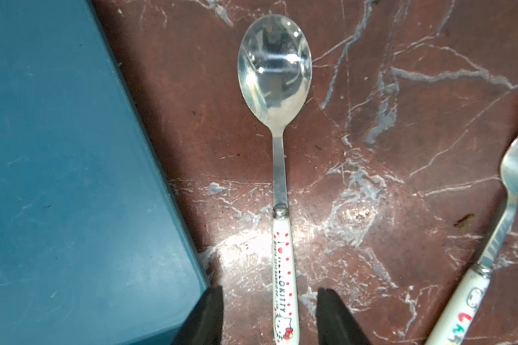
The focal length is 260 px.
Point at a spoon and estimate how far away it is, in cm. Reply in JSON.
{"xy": [275, 64], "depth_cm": 11.8}
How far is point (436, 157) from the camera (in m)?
0.145
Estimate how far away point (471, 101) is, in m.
0.139
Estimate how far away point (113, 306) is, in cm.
16.6
